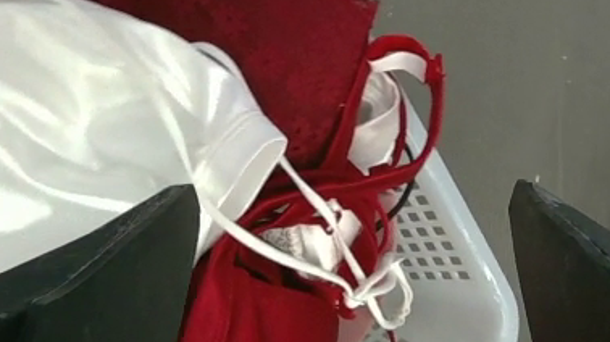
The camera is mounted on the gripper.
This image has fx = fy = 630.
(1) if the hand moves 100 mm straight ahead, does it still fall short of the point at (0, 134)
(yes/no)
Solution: no
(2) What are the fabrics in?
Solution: The red and white fabrics are in a white plastic basket.
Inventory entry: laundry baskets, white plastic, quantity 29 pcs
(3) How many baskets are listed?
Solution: The entry lists 29 pcs.
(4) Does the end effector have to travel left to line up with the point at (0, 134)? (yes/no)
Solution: yes
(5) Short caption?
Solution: Red and white fabrics in a basket
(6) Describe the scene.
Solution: Red and white fabric items are piled in a white plastic basket with small square holes. A shiny white piece has thin cords tied in a knot, and red straps loop over the basket's edge. Two dark gripper fingers reach in from the sides, and a plain gray surface shows at the upper right.
